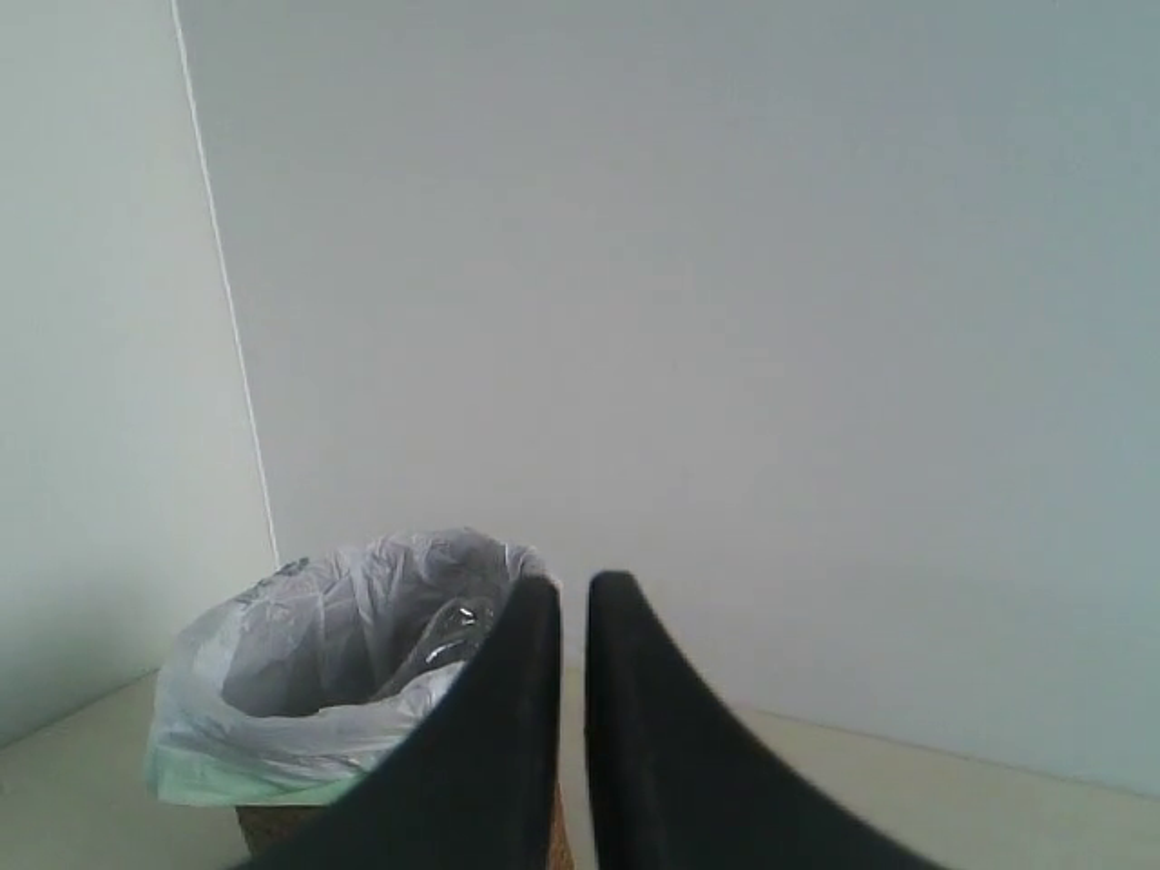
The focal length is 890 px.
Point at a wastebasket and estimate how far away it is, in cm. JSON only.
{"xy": [274, 725], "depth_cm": 48.7}
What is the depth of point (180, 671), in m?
0.570
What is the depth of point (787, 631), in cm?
83.6
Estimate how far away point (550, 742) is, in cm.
9.1
